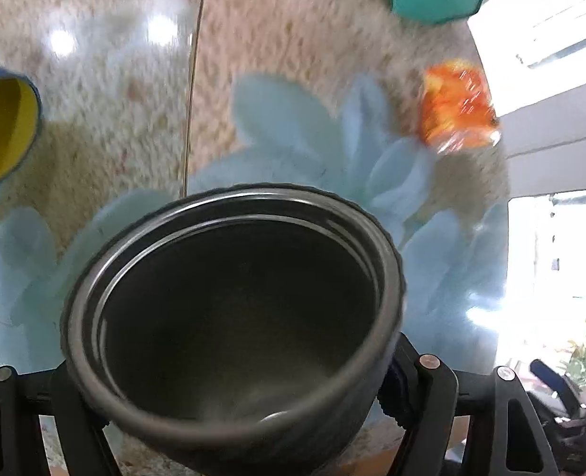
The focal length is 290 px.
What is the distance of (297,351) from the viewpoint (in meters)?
0.11

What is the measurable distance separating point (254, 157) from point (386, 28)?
19.7 cm

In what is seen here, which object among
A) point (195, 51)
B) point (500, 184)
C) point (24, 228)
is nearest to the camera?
point (24, 228)

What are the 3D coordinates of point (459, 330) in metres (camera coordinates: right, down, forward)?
(0.163, 0.090, 0.240)

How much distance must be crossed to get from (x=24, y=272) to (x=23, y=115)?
10.7cm

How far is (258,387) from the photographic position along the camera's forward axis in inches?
4.43

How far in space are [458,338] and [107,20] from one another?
1.362 ft

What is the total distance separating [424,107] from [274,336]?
0.19m

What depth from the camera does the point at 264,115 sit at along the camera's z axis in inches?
7.17

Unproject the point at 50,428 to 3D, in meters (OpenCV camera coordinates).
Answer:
(-0.183, 0.157, 0.130)

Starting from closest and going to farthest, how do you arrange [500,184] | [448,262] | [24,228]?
[24,228]
[448,262]
[500,184]

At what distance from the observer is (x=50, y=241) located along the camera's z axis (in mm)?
139

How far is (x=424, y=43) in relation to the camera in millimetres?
236

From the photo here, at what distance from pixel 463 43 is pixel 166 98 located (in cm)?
35.7

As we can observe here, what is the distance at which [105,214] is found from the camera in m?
0.15

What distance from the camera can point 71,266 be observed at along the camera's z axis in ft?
0.47

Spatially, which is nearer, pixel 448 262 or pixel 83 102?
pixel 83 102

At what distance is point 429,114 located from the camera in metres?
0.19

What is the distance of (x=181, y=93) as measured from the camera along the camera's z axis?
0.540 ft

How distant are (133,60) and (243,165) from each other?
0.371ft

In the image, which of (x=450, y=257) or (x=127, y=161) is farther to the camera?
(x=450, y=257)

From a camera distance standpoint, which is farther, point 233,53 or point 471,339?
point 471,339

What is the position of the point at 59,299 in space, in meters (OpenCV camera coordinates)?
(-0.149, 0.042, 0.141)
